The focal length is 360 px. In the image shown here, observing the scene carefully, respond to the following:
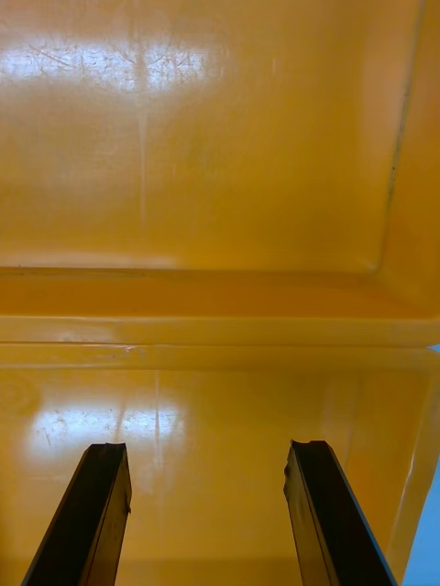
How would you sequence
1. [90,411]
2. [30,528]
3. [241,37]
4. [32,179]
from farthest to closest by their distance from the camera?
1. [30,528]
2. [90,411]
3. [32,179]
4. [241,37]

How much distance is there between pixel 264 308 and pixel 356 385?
12.6cm

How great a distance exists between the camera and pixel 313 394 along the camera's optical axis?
0.264 meters

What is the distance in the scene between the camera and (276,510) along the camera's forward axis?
297 millimetres

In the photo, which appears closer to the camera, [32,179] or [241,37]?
[241,37]

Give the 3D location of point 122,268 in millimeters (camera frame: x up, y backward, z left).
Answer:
(10, -231, 57)

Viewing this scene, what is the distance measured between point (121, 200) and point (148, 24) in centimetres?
9.5

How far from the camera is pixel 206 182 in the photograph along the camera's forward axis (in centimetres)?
21.6

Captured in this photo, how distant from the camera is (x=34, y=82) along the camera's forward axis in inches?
7.79

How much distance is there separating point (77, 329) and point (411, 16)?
241 millimetres

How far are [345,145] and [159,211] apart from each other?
4.64 inches

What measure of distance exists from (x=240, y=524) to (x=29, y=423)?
0.191 metres

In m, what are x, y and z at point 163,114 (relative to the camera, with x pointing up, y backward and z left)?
(0.097, -0.205, 0.027)

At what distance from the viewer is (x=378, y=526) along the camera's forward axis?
9.36 inches

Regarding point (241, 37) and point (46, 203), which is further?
point (46, 203)

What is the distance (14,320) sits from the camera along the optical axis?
0.174 m

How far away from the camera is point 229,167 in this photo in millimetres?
214

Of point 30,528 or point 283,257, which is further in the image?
point 30,528

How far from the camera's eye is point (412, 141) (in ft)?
0.662

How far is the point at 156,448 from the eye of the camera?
0.902ft

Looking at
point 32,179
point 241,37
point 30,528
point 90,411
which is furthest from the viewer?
point 30,528

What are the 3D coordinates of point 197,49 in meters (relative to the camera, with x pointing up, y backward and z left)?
(0.128, -0.195, 0.007)

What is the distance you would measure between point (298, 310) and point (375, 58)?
5.82 inches
